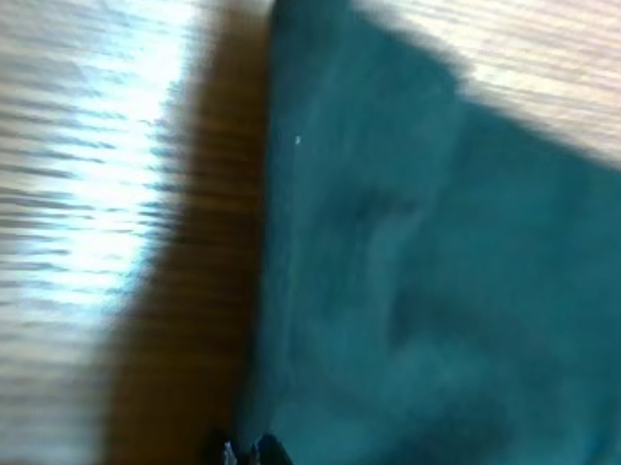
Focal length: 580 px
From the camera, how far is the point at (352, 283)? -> about 14.6 cm
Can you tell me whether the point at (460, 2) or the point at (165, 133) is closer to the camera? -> the point at (165, 133)
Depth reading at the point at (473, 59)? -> about 16.6 cm
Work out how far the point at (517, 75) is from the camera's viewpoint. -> about 17.3 cm
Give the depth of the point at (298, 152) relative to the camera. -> about 13.8 cm
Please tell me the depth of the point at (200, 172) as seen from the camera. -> about 13.4 cm
